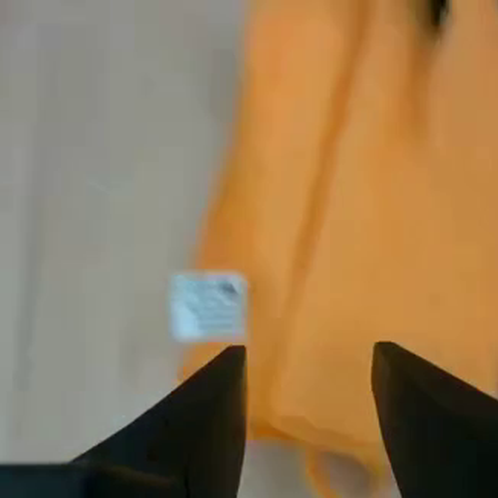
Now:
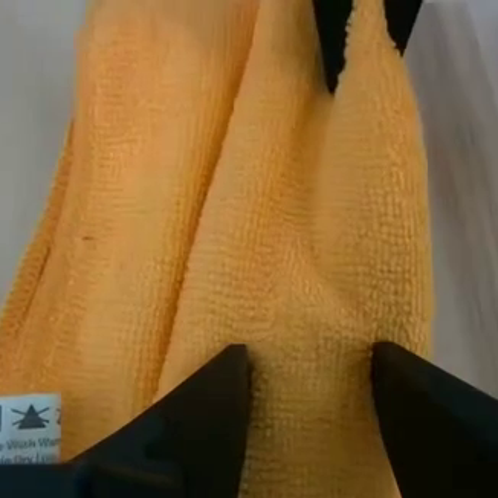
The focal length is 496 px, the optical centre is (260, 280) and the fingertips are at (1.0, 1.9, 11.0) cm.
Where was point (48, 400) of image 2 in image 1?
[239, 280]
